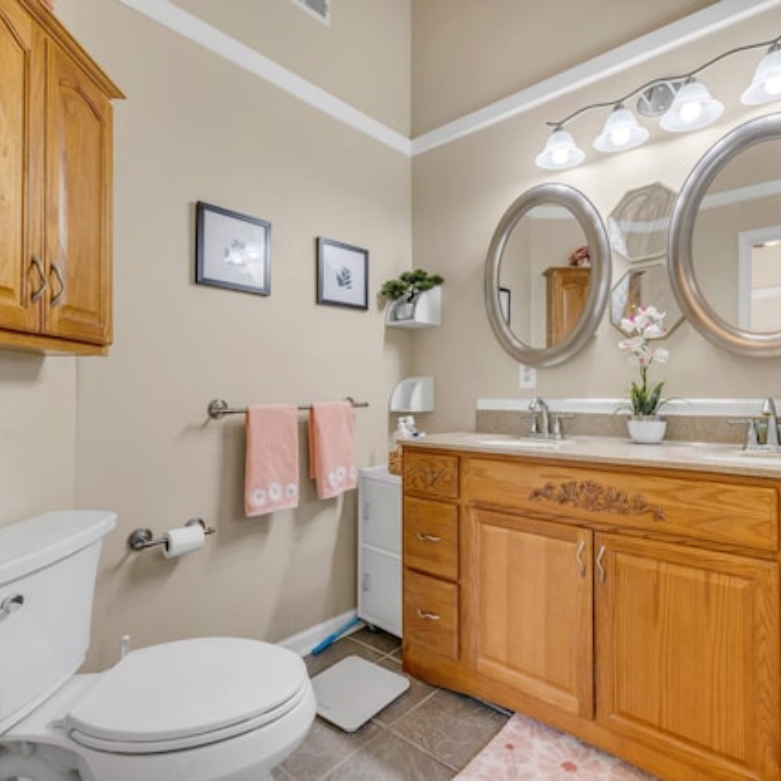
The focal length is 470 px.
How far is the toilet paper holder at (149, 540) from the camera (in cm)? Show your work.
Opposite edges: (127, 546), (214, 531)
Real size ~ 30.5 cm
Apparent size = sqrt((214 - 127)**2 + (546 - 531)**2) = 88 px
Distance from the camera = focal length * real size / apparent size = 470 * 30.5 / 88 = 162.9 cm
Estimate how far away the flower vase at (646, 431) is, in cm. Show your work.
Opposite edges: (627, 430), (666, 430)
Real size ~ 14.8 cm
Apparent size = 666 - 627 = 39 px
Distance from the camera = focal length * real size / apparent size = 470 * 14.8 / 39 = 178.4 cm
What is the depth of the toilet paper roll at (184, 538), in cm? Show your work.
Opposite edges: (162, 549), (208, 529)
Real size ~ 18.0 cm
Apparent size = sqrt((208 - 162)**2 + (549 - 529)**2) = 50 px
Distance from the camera = focal length * real size / apparent size = 470 * 18.0 / 50 = 169.2 cm
